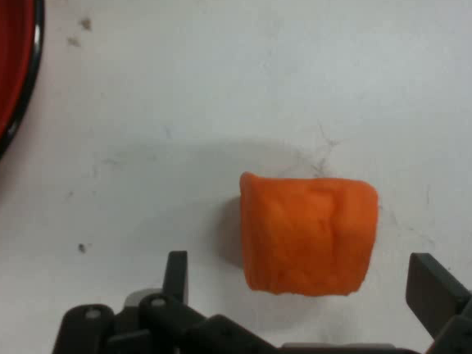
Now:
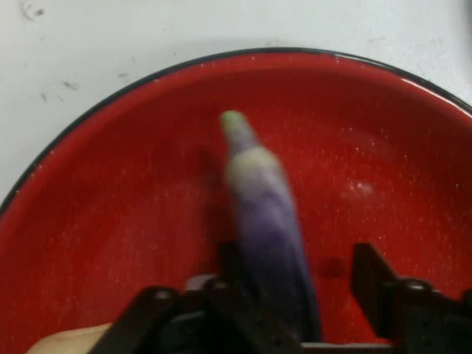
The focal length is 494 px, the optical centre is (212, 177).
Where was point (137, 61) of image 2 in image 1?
out of view
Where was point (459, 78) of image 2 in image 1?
out of view
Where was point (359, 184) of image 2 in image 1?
out of view
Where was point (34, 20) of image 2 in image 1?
out of view
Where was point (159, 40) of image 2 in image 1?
out of view
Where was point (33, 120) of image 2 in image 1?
out of view
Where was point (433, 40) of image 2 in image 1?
out of view
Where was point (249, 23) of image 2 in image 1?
out of view
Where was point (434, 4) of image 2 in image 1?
out of view
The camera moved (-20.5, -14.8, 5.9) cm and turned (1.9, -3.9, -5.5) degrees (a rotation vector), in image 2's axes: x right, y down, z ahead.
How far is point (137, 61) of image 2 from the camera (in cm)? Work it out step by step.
Same point in image 1: out of view, so can't triangulate
Depth by eye ≈ 24.2 cm
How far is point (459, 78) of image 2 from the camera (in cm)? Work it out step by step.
Same point in image 1: out of view, so can't triangulate
Depth by eye ≈ 23.1 cm
